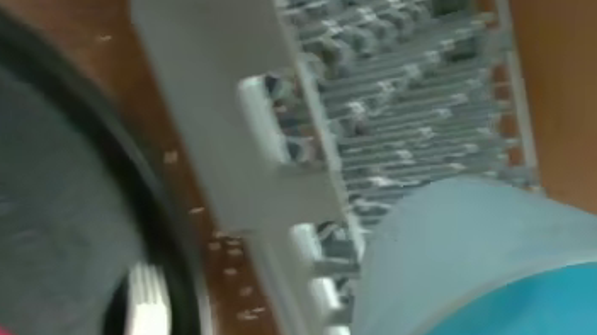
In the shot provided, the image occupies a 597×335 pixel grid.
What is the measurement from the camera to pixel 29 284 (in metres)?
0.277

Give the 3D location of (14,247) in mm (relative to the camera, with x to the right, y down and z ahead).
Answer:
(-135, 39, 274)

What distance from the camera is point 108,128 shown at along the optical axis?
0.316 m

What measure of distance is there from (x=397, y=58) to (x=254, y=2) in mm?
283

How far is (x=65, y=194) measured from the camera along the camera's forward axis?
0.980ft

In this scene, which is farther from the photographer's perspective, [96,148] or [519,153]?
[519,153]

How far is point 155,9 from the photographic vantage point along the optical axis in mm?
346

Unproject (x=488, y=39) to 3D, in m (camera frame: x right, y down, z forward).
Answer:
(0.249, -0.166, 0.718)

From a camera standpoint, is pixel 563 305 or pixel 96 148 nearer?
pixel 563 305

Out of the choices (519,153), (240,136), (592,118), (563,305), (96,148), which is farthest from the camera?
(592,118)

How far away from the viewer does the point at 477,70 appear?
70.5cm

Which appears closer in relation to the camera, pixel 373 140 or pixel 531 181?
pixel 373 140

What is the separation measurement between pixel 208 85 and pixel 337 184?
0.323 feet

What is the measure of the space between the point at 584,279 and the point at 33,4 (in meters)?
0.291

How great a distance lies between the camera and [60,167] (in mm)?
298

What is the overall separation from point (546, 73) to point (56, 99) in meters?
0.742

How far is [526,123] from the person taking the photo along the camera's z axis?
73.2 cm

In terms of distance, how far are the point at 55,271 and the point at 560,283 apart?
0.803 ft

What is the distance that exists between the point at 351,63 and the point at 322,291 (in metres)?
0.241

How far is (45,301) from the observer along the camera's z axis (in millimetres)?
281

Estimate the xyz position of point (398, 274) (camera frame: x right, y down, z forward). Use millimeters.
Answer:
(20, 22, 108)

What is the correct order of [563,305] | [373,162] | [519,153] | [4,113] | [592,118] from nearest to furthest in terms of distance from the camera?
[563,305]
[4,113]
[373,162]
[519,153]
[592,118]

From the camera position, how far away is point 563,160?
2.885ft
